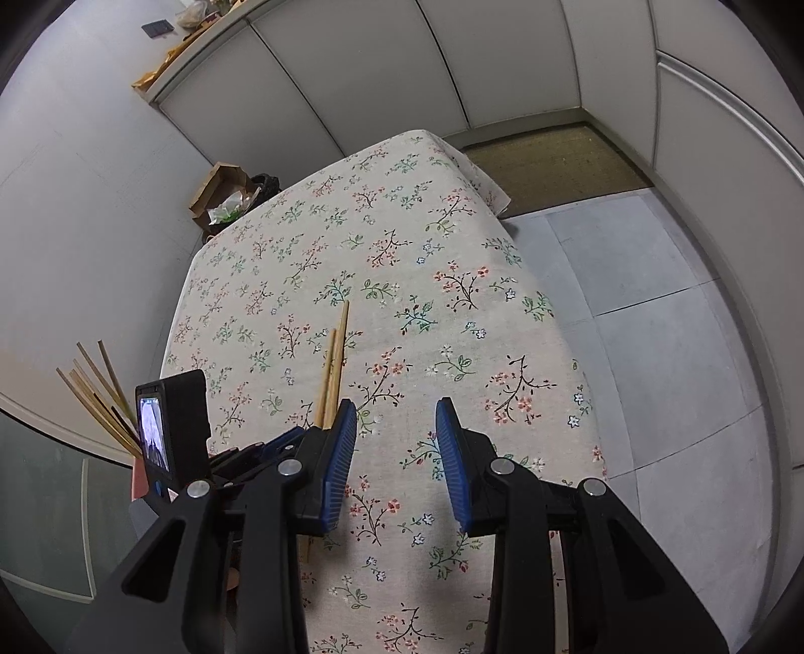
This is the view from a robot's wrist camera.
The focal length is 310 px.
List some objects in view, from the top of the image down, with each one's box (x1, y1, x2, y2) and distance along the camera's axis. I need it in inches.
brown floor mat: [464, 125, 652, 217]; 28.5 in
floral tablecloth: [162, 131, 605, 654]; 13.8 in
brown cardboard box: [189, 162, 258, 232]; 29.2 in
clear plastic bag: [208, 191, 244, 225]; 25.6 in
wooden chopstick: [324, 300, 349, 429]; 11.3 in
wooden chopstick: [313, 328, 337, 428]; 11.1 in

